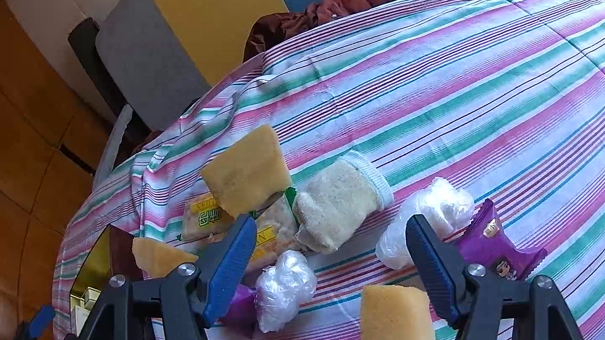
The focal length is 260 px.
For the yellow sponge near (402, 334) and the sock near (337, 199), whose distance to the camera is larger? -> sock
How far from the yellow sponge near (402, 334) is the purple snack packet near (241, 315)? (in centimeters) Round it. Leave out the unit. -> 13
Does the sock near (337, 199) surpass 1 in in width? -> yes
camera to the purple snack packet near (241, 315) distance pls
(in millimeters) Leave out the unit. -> 163
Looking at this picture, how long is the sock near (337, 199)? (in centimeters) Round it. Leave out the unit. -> 8
